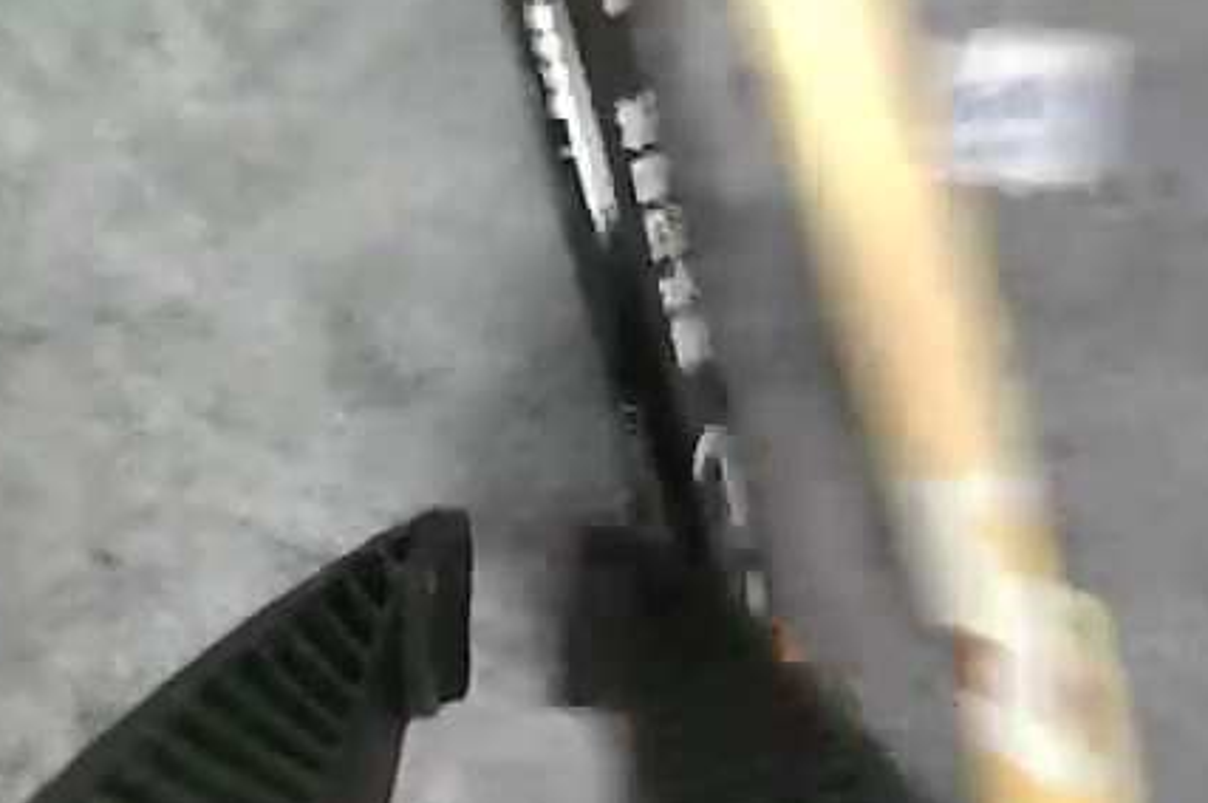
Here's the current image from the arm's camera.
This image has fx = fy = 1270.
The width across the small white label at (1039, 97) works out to 16 mm.
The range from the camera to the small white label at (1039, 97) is 119 mm.
